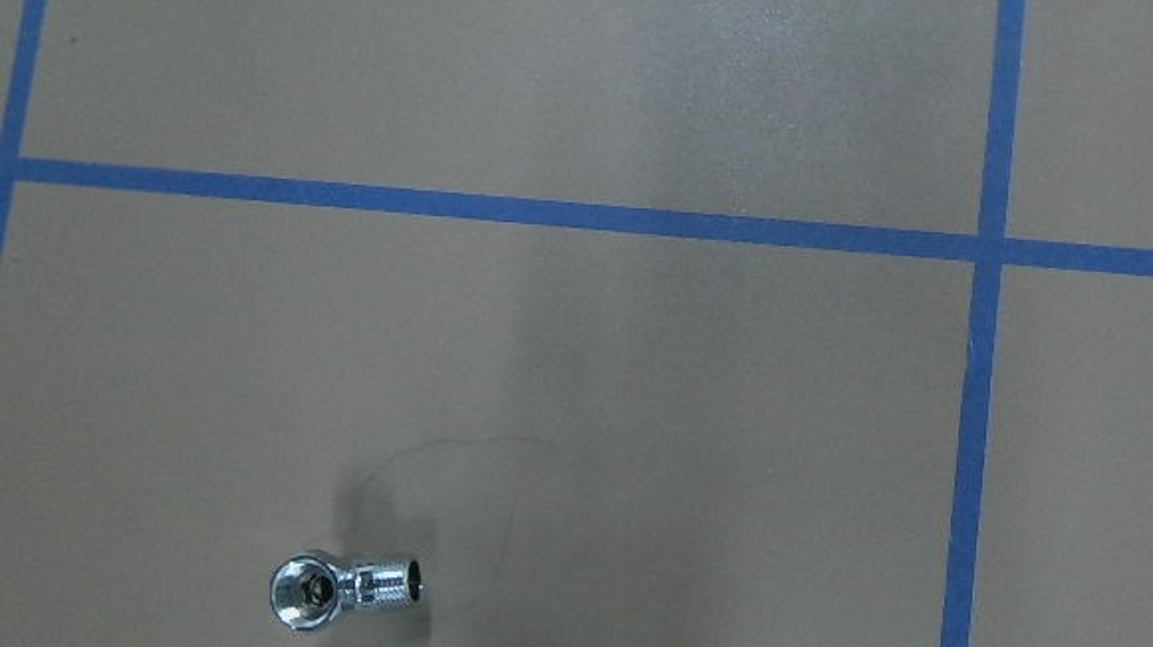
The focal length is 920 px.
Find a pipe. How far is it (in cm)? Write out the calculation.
Position in the image: (342, 586)
Edges: (271, 602), (417, 563)
Size in pixels = √((417 − 271)² + (602 − 563)²) = 151 px
True size ≈ 4.9 cm
Depth = focal length × true size ÷ size in pixels = 920 × 4.9 ÷ 151 = 29.9 cm
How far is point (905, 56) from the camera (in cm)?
35.9
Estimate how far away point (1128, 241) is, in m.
0.347
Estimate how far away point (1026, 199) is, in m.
0.351
